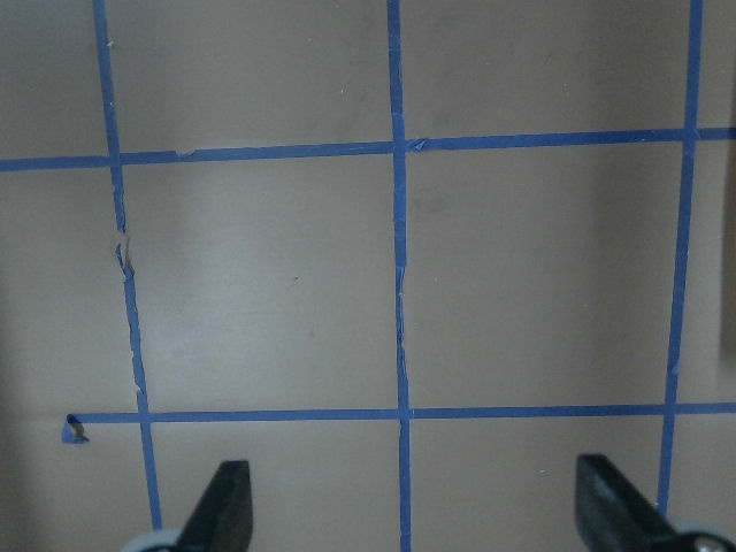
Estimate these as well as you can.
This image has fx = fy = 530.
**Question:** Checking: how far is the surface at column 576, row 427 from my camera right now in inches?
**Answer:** Looks like 19.3 inches.

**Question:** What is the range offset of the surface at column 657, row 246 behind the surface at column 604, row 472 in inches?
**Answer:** Just about 12.6 inches.

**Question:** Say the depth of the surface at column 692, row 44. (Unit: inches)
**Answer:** It's 16.5 inches away.

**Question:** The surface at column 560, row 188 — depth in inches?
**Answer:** Roughly 17.6 inches from the viewpoint.

